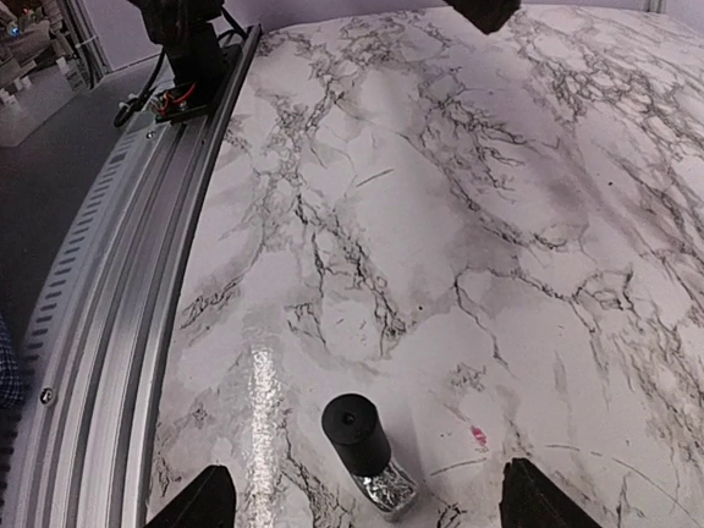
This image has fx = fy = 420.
> what's the side-to-side gap from the fingers to the small silver bottle
Left 0.4 centimetres
> How far does the hand have to reach forward to get level with the small silver bottle?
Approximately 1.5 centimetres
